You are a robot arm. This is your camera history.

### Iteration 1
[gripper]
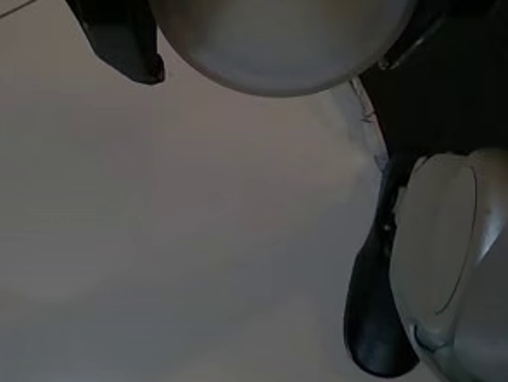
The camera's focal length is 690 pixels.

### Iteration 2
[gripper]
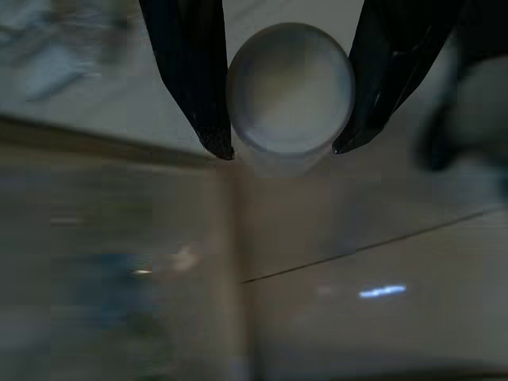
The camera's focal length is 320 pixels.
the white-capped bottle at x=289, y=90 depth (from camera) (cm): 8.5
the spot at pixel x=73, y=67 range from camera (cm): 89.4
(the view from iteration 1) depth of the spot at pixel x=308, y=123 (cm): 61.3
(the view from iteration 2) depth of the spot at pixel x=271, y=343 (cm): 88.9
